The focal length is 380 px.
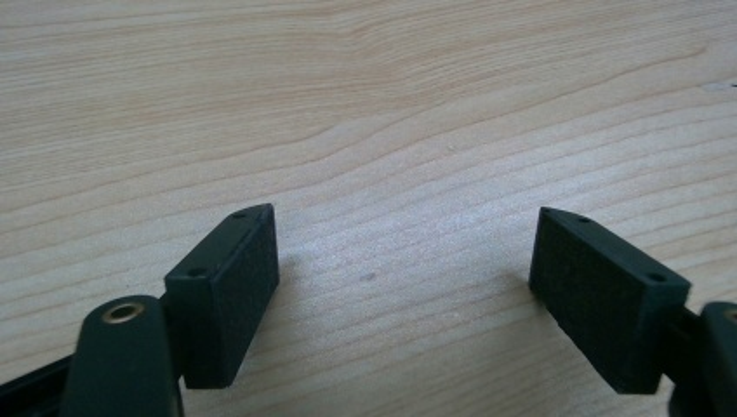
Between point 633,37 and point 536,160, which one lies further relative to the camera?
point 633,37

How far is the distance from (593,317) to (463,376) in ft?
0.14

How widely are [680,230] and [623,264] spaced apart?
0.08 metres

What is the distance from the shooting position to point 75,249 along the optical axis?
4.59 inches

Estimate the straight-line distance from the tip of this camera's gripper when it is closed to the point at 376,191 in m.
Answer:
0.02

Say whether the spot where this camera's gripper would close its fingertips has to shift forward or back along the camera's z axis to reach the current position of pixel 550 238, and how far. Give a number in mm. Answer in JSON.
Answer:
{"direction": "back", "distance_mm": 26}

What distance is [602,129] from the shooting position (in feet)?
0.46

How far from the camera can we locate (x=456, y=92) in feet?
0.48

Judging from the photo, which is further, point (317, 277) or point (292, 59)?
point (292, 59)

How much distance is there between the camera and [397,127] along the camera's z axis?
5.46 inches

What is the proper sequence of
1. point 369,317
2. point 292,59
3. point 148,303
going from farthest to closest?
1. point 292,59
2. point 369,317
3. point 148,303

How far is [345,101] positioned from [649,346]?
0.12m

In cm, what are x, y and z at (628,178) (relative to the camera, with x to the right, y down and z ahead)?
(9.0, -1.1, 13.0)

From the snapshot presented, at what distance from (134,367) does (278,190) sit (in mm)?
82

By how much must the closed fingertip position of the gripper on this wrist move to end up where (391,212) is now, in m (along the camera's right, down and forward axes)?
(-0.002, -0.006, 0.011)

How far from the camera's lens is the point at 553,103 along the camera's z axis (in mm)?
145

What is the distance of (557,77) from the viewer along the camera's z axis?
15.1 cm

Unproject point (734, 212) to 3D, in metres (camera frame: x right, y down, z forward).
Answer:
(0.121, 0.001, 0.124)

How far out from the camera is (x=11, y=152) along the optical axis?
0.13m

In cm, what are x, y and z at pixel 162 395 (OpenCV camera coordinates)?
(-2.5, 2.3, 4.6)

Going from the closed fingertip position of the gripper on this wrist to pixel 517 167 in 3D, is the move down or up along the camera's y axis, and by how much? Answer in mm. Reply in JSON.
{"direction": "up", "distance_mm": 22}

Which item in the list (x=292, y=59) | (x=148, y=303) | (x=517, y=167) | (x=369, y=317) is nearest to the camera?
(x=148, y=303)

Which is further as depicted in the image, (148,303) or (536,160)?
(536,160)

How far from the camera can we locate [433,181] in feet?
0.42

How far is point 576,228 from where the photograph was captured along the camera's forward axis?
82 millimetres

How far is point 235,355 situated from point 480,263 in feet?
0.25

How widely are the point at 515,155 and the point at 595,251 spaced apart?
6.7 cm
